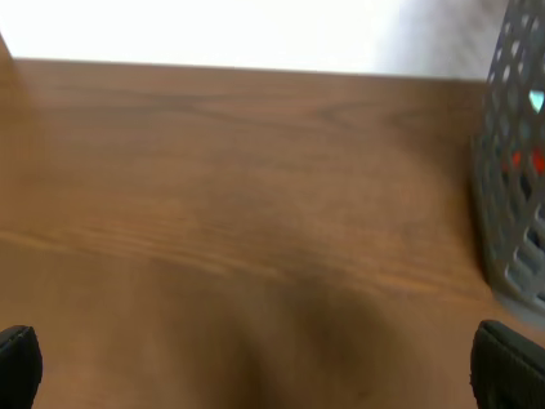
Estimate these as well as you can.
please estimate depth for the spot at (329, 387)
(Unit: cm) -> ~31.5 cm.
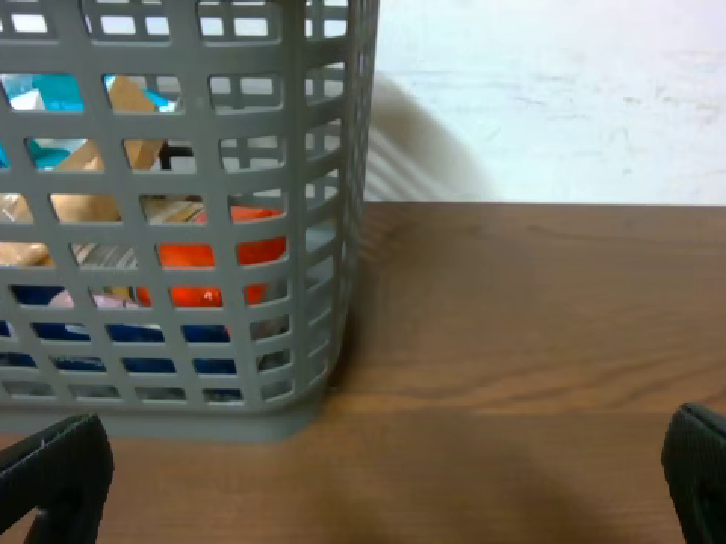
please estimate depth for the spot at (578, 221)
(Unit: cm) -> ~56.6 cm.
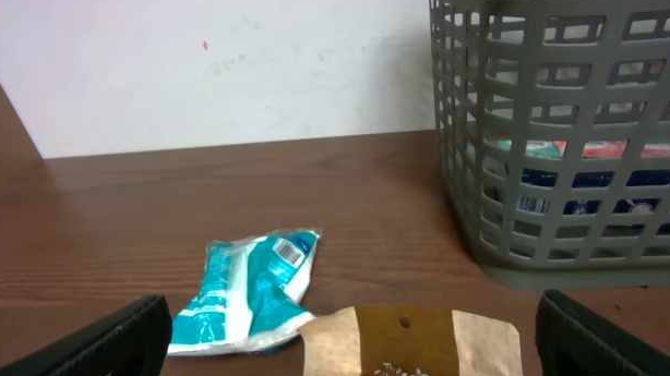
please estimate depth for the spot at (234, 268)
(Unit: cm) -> ~29.4 cm.
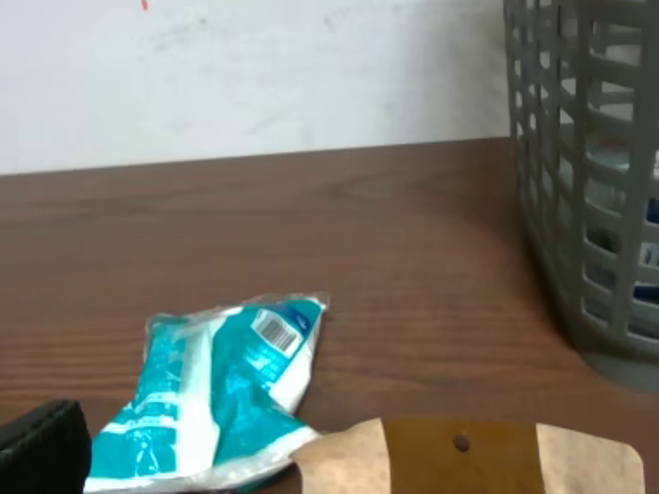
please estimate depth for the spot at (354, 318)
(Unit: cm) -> ~37.7 cm.
